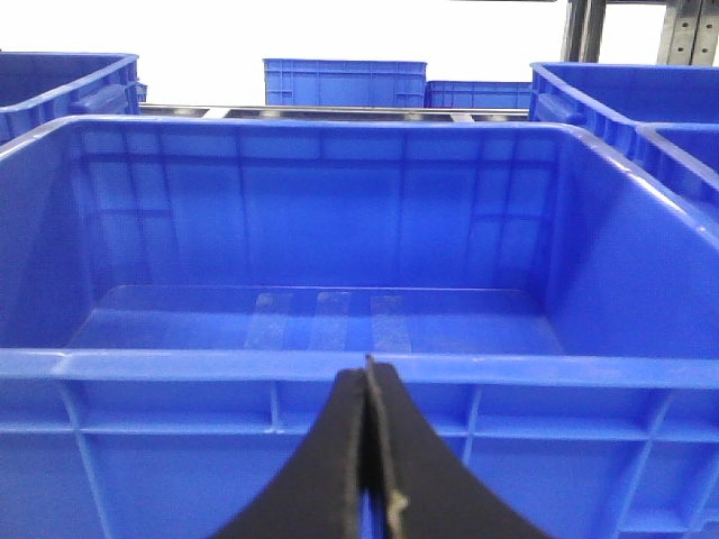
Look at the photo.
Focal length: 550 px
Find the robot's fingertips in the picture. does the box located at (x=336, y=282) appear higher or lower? higher
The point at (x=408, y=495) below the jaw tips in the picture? yes
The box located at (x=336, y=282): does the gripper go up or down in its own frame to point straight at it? down
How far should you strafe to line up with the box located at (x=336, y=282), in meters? left by 0.025
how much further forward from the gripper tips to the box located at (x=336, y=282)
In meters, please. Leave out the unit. 0.381
